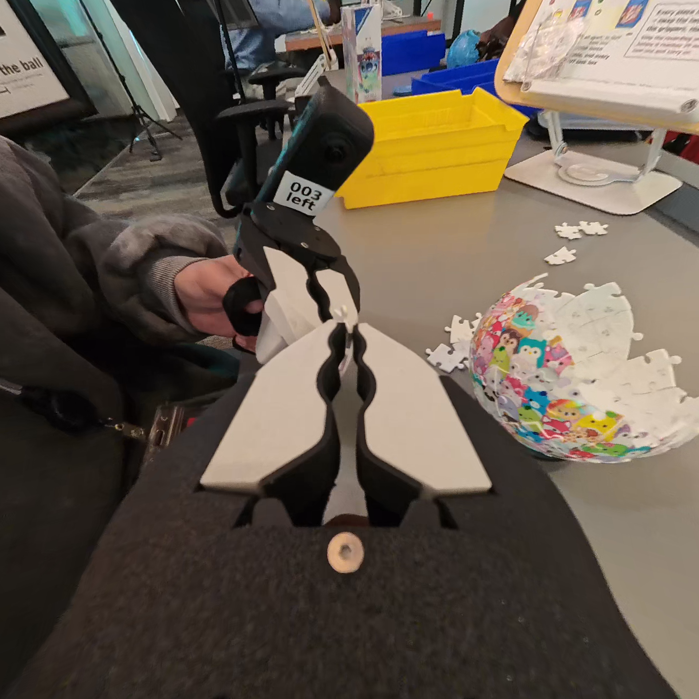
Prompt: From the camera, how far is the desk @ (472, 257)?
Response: about 401 millimetres

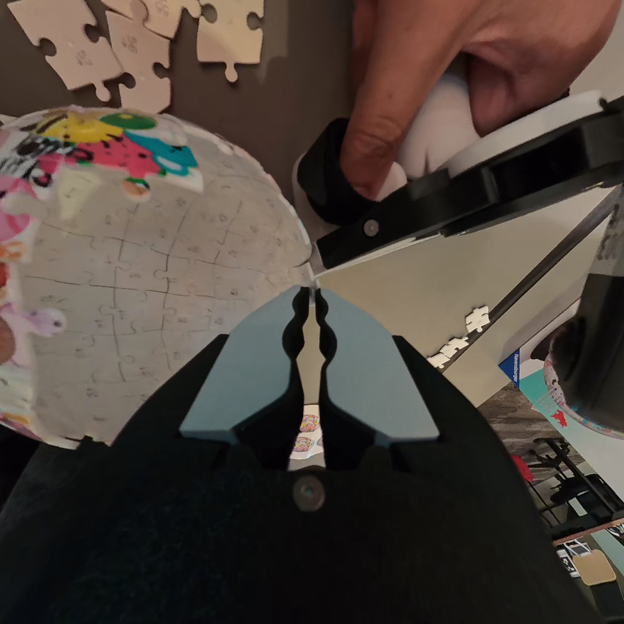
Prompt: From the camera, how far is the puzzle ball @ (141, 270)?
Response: about 102 millimetres

